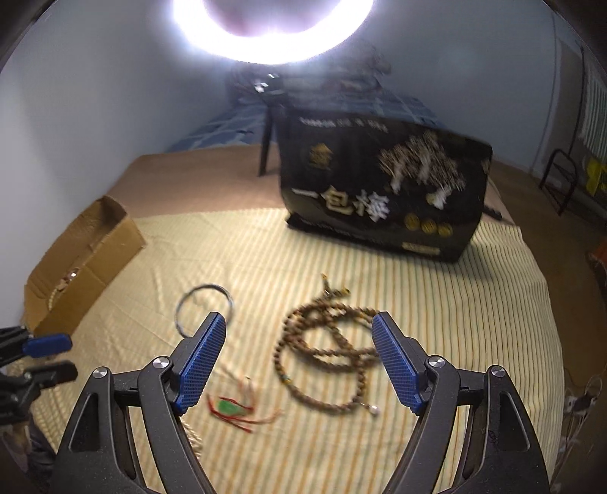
(1) Which object has the greater depth, the spot at (236, 247) or the spot at (337, 292)?
Solution: spot at (236, 247)
(2) The spot at (412, 164) is how far from the camera, in cm? Leave out the unit.
Solution: 20.6
(3) Which one is closer up, the spot at (302, 200) or the spot at (156, 227)?
Solution: spot at (302, 200)
(4) Please determine how far apart the spot at (302, 200) and the spot at (236, 247) are. Use cm. Leave out the unit.
Solution: 10.5
(5) Estimate the distance from the camera to the spot at (235, 254). Use cm. Leave out the unit.
Solution: 28.7
